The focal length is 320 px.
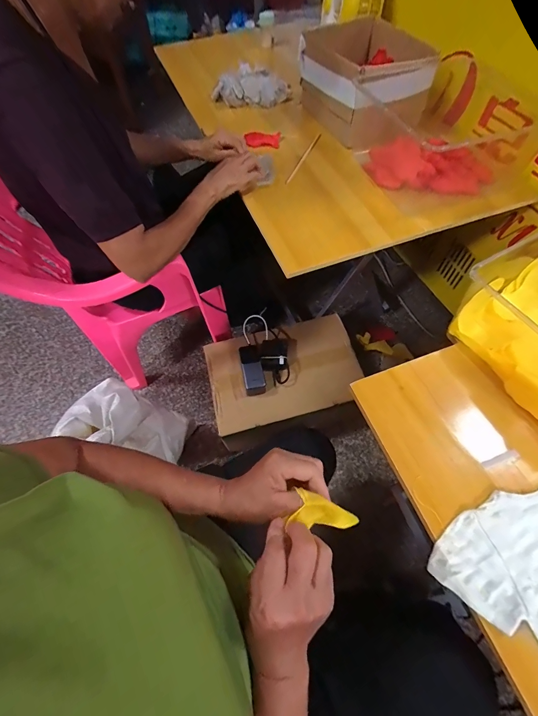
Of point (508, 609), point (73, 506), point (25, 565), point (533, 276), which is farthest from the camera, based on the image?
point (533, 276)

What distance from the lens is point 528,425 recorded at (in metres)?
0.49

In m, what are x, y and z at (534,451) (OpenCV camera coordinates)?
(0.402, 0.141, 0.479)

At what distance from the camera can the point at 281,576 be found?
0.27 m

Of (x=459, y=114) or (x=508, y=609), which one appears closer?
(x=508, y=609)

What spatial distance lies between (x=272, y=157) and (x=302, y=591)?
0.84 metres

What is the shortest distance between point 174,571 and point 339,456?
0.76 m

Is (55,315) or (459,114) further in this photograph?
(55,315)

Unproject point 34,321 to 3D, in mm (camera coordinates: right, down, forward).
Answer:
(-919, -145, 1240)

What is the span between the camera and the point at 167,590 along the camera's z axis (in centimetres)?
24.0

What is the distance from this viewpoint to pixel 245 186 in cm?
69.3

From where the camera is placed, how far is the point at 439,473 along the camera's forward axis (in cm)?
45.0

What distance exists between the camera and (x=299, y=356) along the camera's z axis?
885mm

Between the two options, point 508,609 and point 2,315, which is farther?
point 2,315

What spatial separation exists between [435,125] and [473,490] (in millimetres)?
962

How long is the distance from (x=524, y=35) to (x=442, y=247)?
1.991ft

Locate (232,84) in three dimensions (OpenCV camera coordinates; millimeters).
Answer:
(-107, -800, 921)

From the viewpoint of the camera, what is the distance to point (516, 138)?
0.73m

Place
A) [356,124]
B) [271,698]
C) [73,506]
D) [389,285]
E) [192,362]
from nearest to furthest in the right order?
[73,506] → [271,698] → [356,124] → [192,362] → [389,285]

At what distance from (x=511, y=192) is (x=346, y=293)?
0.57 m

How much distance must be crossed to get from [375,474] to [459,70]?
1071 millimetres

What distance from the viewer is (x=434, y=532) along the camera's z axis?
40.8 cm

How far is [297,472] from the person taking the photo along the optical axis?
0.33 meters
